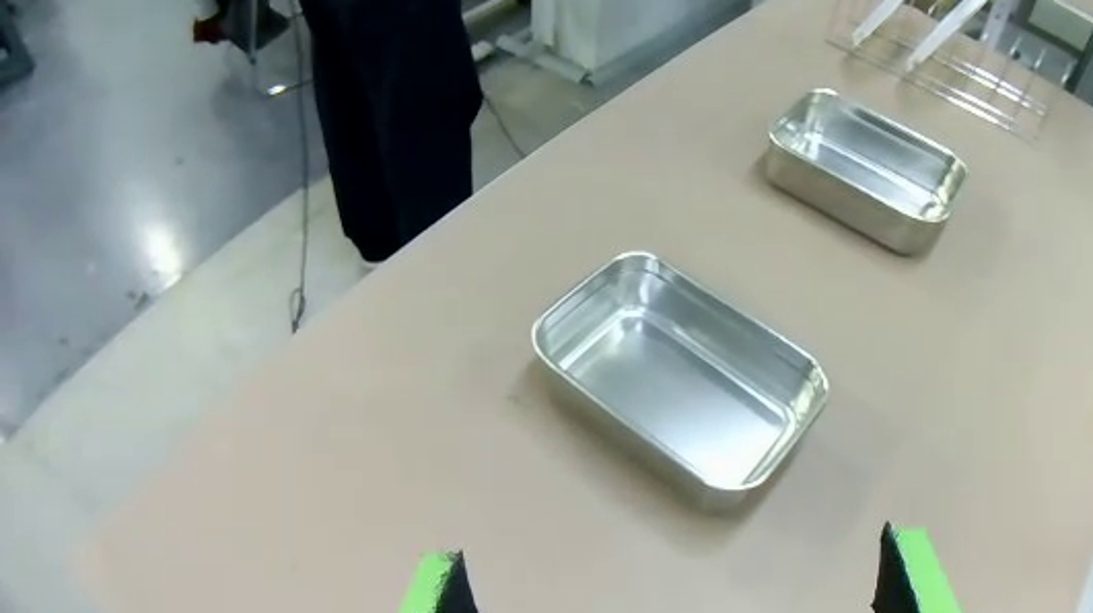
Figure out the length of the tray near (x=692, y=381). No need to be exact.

The length of the tray near (x=692, y=381) is about 187mm.

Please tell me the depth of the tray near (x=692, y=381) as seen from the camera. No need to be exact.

From the viewpoint of this photo, the tray near (x=692, y=381) is 548mm away.

